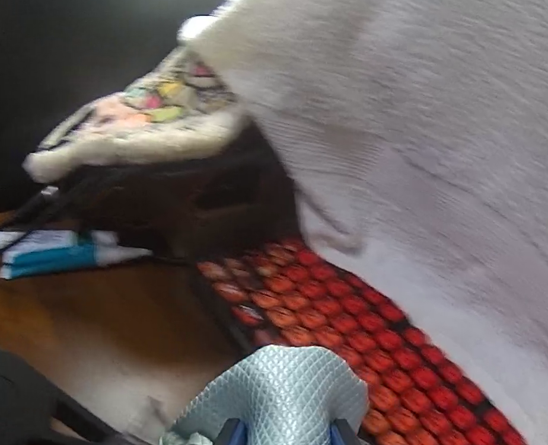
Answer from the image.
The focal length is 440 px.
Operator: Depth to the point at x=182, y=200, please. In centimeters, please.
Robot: Around 32.9 cm.
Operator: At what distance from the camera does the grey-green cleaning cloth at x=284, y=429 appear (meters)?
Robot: Looks like 0.108 m.
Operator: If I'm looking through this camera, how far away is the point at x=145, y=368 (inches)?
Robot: Roughly 10.2 in.
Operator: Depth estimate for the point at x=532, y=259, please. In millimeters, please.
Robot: The depth is 257 mm.
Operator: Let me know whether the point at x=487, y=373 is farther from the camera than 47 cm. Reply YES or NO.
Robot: NO
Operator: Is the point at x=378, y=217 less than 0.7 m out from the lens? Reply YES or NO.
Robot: YES
